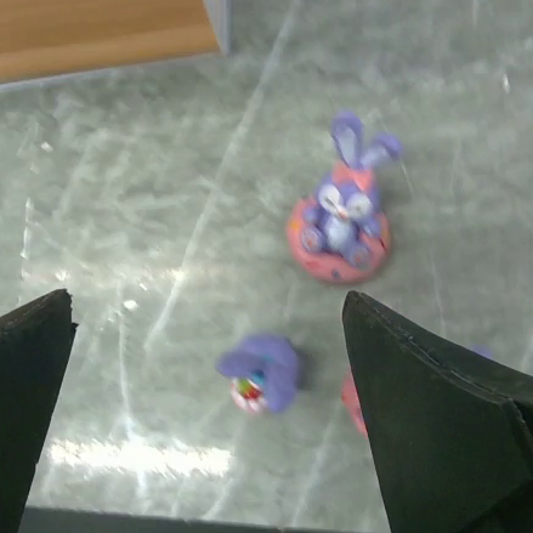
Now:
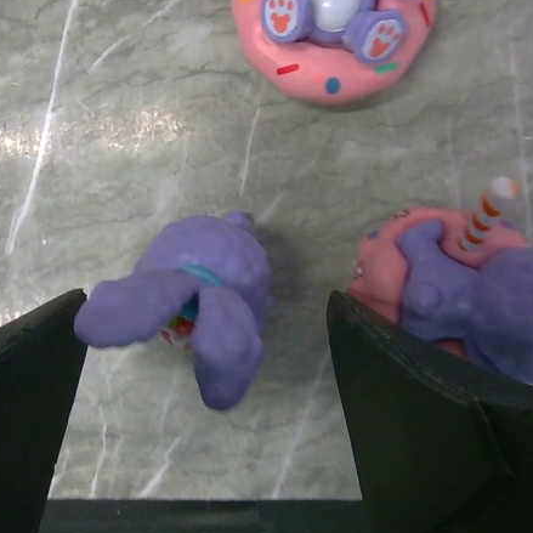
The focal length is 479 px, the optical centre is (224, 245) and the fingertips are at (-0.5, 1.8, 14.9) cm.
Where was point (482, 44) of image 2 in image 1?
[416, 258]
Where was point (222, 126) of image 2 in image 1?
[276, 288]
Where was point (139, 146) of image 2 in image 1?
[229, 295]
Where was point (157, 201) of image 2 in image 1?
[235, 326]
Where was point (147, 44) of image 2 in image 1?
[238, 242]
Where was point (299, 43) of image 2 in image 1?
[318, 252]
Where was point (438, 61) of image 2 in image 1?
[393, 265]
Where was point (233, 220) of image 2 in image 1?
[279, 340]
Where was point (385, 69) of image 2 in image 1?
[362, 268]
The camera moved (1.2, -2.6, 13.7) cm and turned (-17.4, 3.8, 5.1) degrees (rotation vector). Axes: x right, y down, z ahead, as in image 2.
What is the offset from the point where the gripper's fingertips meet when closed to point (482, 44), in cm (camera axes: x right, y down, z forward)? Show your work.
Match in image 1: (416, 258)
Lens distortion: small
Without the rotation = (416, 258) rotated by (17.4, -3.8, -5.1) degrees = (381, 94)
Shift in x = 381 - 482 = -101 px
Pixels from centre = 381 - 224 = 157 px
Depth = (focal length * move right - pixels from centre * move ahead) / shift = (479 * 1.2 - 157 * 13.7) / (-101) = (574.8 - 2150.9) / (-101) = -1576.1 / (-101) = 15.6 cm
Right of the camera = (x - centre x) * depth / focal length = (482 - 224) * 15.6 / 479 = 8.4 cm
Down from the camera = (y - centre y) * depth / focal length = (44 - 245) * 15.6 / 479 = -6.5 cm
From the fingertips = (right, down, depth) - fingertips = (8.4, -6.5, 15.6) - (-0.5, 1.8, 14.9) = (8.9, -8.3, 0.7) cm
Would the fingertips close on that exact spot? no
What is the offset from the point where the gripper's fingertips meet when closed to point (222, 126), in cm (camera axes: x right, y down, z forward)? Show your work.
Match in image 1: (276, 288)
Lens distortion: small
Without the rotation = (276, 288) rotated by (17.4, -3.8, -5.1) degrees = (242, 138)
Shift in x = 242 - 222 = 20 px
Pixels from centre = 242 - 224 = 18 px
Depth = (focal length * move right - pixels from centre * move ahead) / shift = (479 * 1.2 - 18 * 13.7) / 20 = (574.8 - 246.6) / 20 = 328.2 / 20 = 16.4 cm
Right of the camera = (x - centre x) * depth / focal length = (222 - 224) * 16.4 / 479 = -0.1 cm
Down from the camera = (y - centre y) * depth / focal length = (126 - 245) * 16.4 / 479 = -4.1 cm
From the fingertips = (right, down, depth) - fingertips = (-0.1, -4.1, 16.4) - (-0.5, 1.8, 14.9) = (0.4, -5.9, 1.5) cm
Would the fingertips close on that exact spot? no
